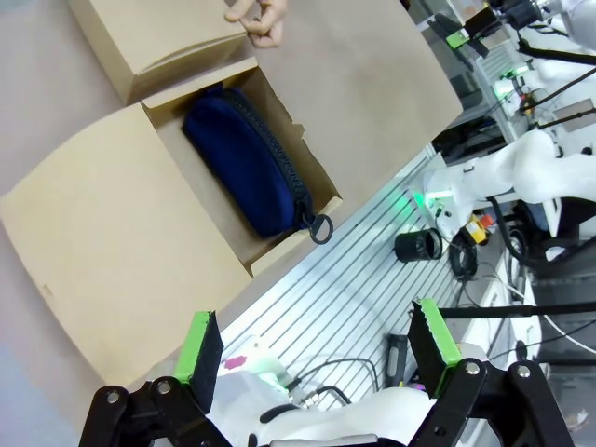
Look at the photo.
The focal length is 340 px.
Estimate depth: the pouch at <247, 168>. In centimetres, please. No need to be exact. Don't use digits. Forty-four centimetres.
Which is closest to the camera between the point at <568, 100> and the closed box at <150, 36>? The closed box at <150, 36>.
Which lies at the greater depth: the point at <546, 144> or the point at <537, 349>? The point at <537, 349>.
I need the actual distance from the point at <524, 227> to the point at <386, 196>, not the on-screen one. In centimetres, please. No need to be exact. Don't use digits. Two hundred one centimetres.
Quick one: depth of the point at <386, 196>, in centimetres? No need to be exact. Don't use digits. Eighty-eight centimetres.
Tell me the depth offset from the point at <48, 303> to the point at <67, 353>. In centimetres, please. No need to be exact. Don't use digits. Six centimetres.
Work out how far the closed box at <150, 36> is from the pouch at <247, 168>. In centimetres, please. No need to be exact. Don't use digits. Twenty-two centimetres.
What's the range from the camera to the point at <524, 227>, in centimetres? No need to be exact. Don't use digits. Two hundred twenty centimetres.
